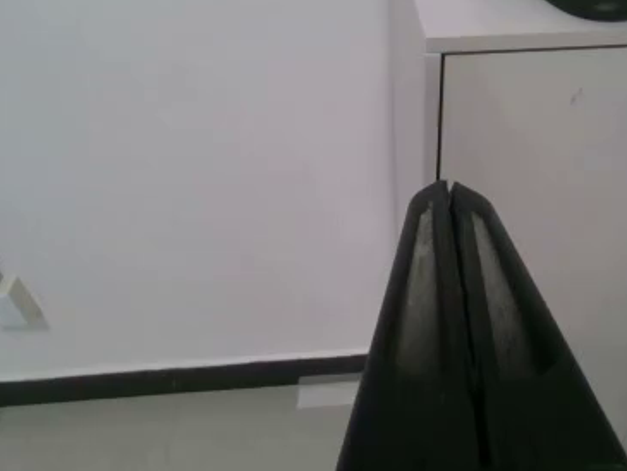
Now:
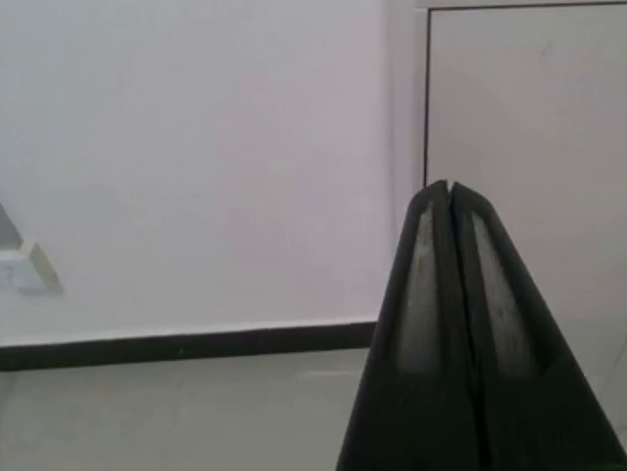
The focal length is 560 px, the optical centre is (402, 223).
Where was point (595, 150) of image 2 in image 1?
[626, 202]
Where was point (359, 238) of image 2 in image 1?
[361, 270]
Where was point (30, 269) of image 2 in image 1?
[10, 305]
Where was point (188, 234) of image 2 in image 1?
[178, 268]
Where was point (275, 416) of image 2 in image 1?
[272, 456]
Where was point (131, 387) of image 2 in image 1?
[120, 424]
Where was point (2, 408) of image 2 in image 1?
out of view
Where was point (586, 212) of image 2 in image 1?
[613, 266]
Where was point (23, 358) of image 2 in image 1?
[6, 394]
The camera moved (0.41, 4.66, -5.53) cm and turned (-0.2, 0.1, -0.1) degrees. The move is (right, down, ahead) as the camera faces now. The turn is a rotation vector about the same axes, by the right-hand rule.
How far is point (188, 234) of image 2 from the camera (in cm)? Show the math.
Same point in image 1: (178, 268)
Lens distortion: small
Without the rotation = (178, 268) rotated by (0.2, -0.1, 0.1) degrees = (177, 266)
Disparity in y = 266 - 234 = 32 px
Pixels from centre = 266 - 223 = 43 px
Depth = (focal length * move down - pixels from centre * move ahead) / disparity = (560 * 4.66 - 43 * (-5.53)) / 32 = (2609.6 - (-237.79)) / 32 = 2847.39 / 32 = 89.0 cm
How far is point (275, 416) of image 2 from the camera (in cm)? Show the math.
Same point in image 1: (272, 456)
Lens distortion: small
Without the rotation = (272, 456) rotated by (0.2, -0.1, 0.1) degrees = (271, 454)
Disparity in y = 454 - 416 = 38 px
Pixels from centre = 454 - 223 = 231 px
Depth = (focal length * move down - pixels from centre * move ahead) / disparity = (560 * 4.66 - 231 * (-5.53)) / 38 = (2609.6 - (-1277.43)) / 38 = 3887.03 / 38 = 102.3 cm
